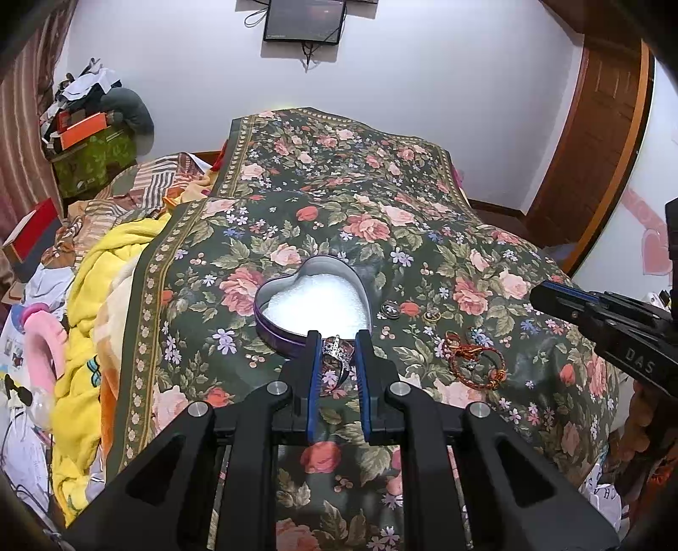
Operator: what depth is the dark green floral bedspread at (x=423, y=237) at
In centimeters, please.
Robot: Its depth is about 32.8 cm.
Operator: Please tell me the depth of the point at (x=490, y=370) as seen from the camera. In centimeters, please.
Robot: It's roughly 22.4 cm from the lens.
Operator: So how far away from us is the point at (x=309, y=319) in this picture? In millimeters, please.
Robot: About 211 mm.
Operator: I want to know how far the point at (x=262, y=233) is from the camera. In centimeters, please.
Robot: Somewhere near 30.5 cm.
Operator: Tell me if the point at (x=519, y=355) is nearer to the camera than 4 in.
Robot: No
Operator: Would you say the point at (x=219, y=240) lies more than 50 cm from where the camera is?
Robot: No
